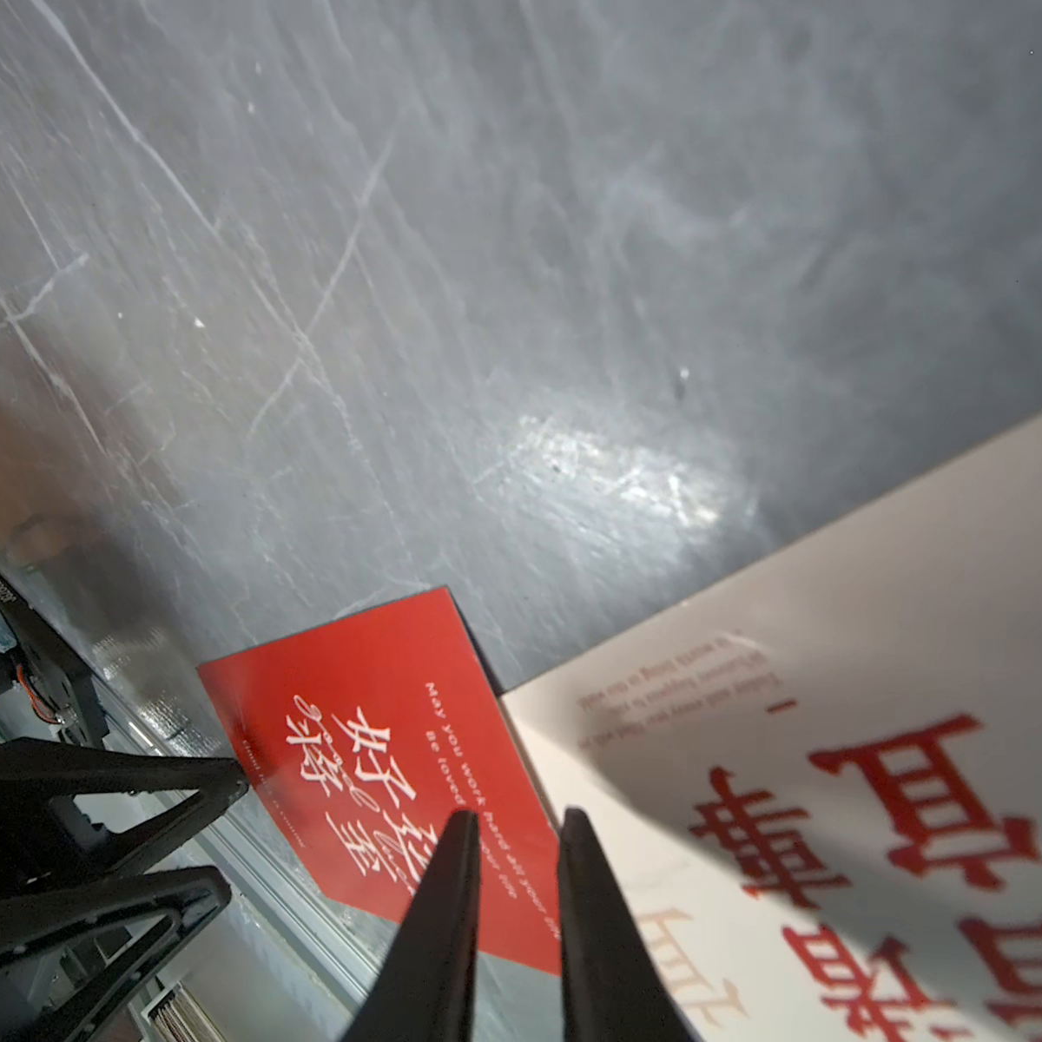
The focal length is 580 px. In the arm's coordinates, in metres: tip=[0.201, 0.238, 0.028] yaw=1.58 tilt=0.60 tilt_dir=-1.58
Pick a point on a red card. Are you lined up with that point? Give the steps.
Red card: at (357, 710)
Going straight down, the gripper lands at: (574, 765)
Gap right in the image ~ -0.062 m
Gap up in the image ~ -0.020 m (measured in the arm's xy plane; from this camera angle, the point appears above the landing spot)
Image right, in the arm's axes = (cos(yaw), sin(yaw)) = (cos(1.58), sin(1.58)) = (-0.009, 1.000)
Image up, in the arm's axes = (-sin(yaw), cos(yaw)) = (-1.000, -0.009)
Move = gap right * image right + gap up * image up = -0.062 * (-0.009, 1.000) + (-0.020) * (-1.000, -0.009) = (0.021, -0.062) m
Target = tip + move = (0.201, 0.238) + (0.021, -0.062) = (0.222, 0.176) m
Length of the move = sqrt(0.021**2 + (-0.062)**2) = 0.065 m
Lined up (within 0.02 m)? 0.065 >= 0.02, so no
